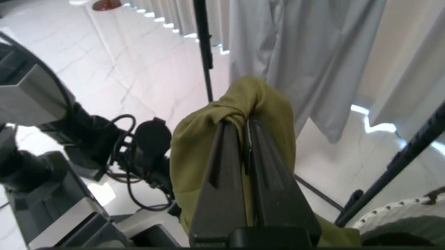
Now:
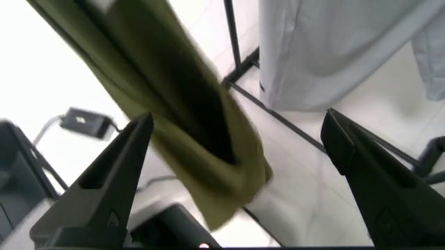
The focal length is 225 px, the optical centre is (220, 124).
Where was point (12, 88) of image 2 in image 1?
[24, 135]
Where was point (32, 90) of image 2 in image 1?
[42, 138]
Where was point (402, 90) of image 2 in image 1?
[333, 155]
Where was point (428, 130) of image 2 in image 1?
[353, 183]
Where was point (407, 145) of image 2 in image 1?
[337, 195]
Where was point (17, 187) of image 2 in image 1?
[64, 191]
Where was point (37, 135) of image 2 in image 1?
hidden
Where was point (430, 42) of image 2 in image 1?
[323, 123]
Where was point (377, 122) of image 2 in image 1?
[316, 178]
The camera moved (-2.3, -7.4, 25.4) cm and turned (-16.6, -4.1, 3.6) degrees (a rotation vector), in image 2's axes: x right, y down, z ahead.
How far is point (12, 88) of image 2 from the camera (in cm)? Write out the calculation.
Same point in image 1: (24, 135)
Lens distortion: small
Without the rotation = (24, 135) rotated by (16.6, 4.1, -3.6) degrees = (46, 82)
Disparity in x = 46 - 12 = 34 px
Pixels from centre = 46 - 220 = -174 px
Depth = (focal length * move right - pixels from centre * move ahead) / disparity = (225 * (-2.3) - (-174) * 25.4) / 34 = (-517.5 - (-4419.6)) / 34 = 3902.1 / 34 = 114.8 cm
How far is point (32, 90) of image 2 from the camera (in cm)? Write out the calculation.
Same point in image 1: (42, 138)
Lens distortion: small
Without the rotation = (42, 138) rotated by (16.6, 4.1, -3.6) degrees = (63, 83)
Disparity in x = 63 - 32 = 31 px
Pixels from centre = 63 - 220 = -157 px
Depth = (focal length * move right - pixels from centre * move ahead) / disparity = (225 * (-2.3) - (-157) * 25.4) / 31 = (-517.5 - (-3987.8)) / 31 = 3470.3 / 31 = 111.9 cm
